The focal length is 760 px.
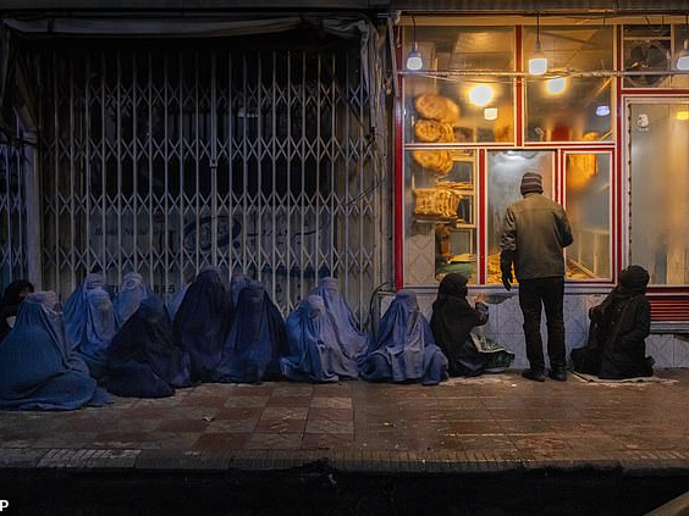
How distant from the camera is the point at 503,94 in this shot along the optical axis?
8.80m

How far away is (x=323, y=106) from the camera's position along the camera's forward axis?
29.2 ft

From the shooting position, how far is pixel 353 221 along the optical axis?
8.90 m

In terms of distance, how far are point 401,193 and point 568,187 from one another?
1946mm

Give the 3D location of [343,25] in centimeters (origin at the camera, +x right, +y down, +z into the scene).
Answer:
(-1, -239, 775)

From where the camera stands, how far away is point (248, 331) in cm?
779

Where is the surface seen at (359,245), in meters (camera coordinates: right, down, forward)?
(0.18, -0.14, 8.85)

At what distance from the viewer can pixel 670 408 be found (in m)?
6.64

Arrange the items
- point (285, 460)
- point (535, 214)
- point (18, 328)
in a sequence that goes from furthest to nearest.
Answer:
1. point (535, 214)
2. point (18, 328)
3. point (285, 460)

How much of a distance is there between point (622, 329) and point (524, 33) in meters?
3.55

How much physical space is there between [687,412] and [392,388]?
2676mm

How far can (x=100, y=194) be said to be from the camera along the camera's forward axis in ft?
29.4

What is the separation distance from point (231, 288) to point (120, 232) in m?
1.70

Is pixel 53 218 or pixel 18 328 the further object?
pixel 53 218

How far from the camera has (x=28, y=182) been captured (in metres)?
8.74

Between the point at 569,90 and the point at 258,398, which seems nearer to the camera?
the point at 258,398

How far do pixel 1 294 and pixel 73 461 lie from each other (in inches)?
182

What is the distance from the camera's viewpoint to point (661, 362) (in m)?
8.56

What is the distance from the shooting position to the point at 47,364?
21.5 ft

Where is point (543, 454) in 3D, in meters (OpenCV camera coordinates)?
(1.38, 1.36, 5.23)

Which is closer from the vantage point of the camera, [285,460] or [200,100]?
[285,460]

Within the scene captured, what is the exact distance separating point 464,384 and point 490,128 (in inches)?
121

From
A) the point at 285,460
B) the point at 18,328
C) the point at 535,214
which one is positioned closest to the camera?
the point at 285,460
